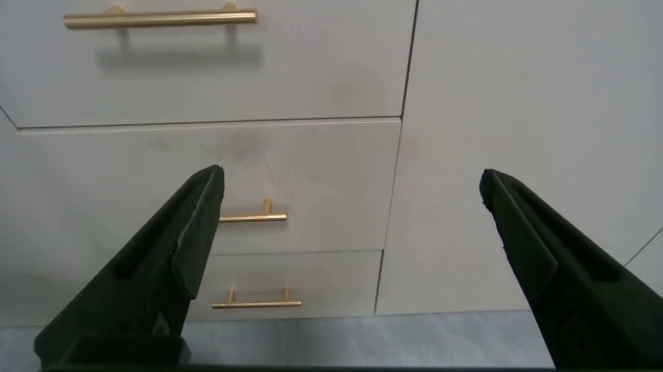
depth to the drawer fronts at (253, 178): 40 cm
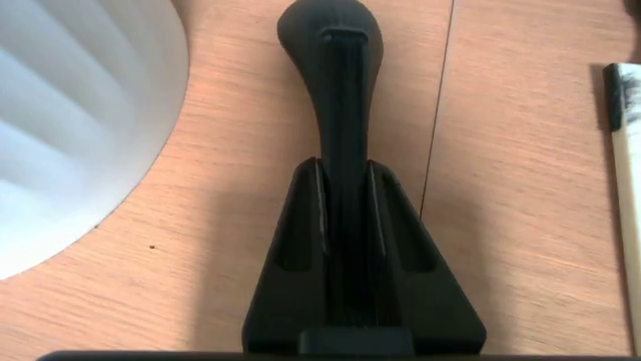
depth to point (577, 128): 16 cm
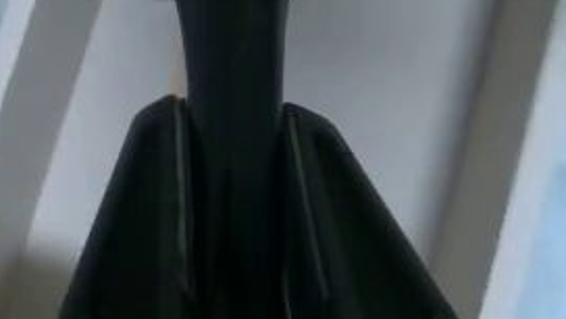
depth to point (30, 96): 46 cm
